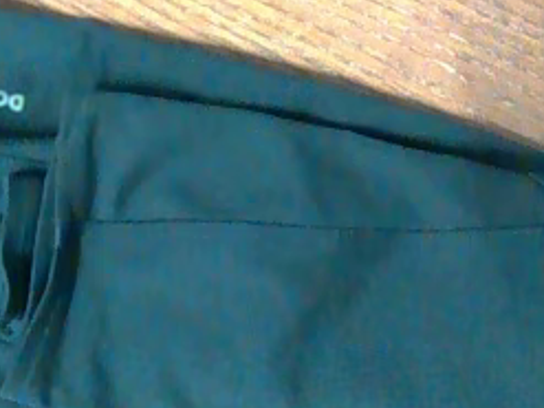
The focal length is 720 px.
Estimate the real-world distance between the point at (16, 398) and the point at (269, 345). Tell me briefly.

106 millimetres

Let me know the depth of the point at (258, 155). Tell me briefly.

Maybe 290 millimetres.

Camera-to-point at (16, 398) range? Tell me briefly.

Roughly 283 millimetres from the viewpoint.

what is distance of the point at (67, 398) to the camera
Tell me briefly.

Roughly 283 millimetres.

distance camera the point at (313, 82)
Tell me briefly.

Estimated at 295 millimetres.

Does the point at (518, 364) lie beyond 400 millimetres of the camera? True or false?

false

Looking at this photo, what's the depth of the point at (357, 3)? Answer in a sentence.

The depth is 298 millimetres.

